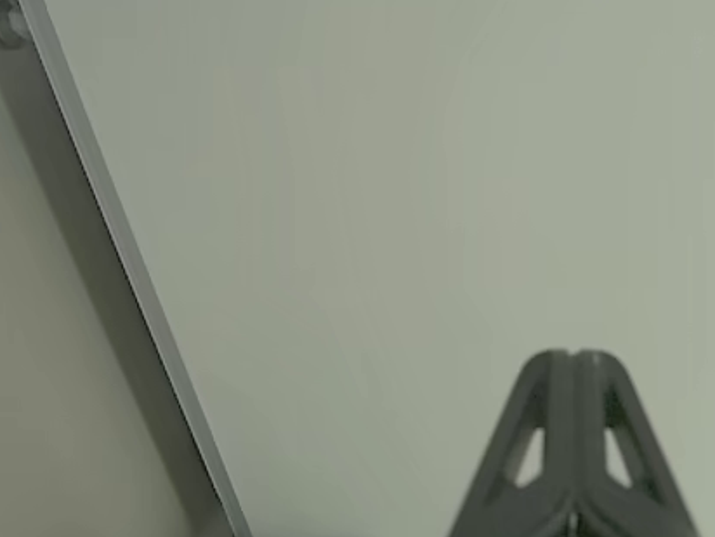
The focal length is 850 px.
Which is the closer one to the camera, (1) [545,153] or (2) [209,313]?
(1) [545,153]

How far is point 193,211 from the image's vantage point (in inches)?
30.18

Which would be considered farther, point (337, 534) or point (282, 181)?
point (337, 534)

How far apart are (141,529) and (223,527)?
17.2 centimetres

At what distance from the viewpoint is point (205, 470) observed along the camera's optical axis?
1.015 meters

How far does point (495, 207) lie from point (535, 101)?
0.095m

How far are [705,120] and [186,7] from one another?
0.387 m

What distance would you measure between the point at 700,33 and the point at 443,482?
49.9cm

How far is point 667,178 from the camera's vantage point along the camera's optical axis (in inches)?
24.76

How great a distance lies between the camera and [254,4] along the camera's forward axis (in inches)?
25.77

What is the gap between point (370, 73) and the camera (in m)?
0.655

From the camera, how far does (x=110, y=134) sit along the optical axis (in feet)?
2.444

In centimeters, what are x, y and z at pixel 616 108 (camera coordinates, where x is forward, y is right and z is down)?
(61.6, 19.1, -11.8)

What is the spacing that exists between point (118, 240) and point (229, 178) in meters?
0.125

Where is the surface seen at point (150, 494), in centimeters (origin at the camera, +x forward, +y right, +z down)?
(91.3, -20.5, 23.1)

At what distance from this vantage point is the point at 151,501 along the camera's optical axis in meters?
0.912

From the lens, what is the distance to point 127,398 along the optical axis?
0.876 m

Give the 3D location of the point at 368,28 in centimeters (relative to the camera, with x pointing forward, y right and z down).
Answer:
(63.8, 1.1, -17.1)

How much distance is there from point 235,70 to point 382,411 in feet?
1.114

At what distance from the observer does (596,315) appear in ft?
2.317

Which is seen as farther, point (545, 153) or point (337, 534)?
point (337, 534)
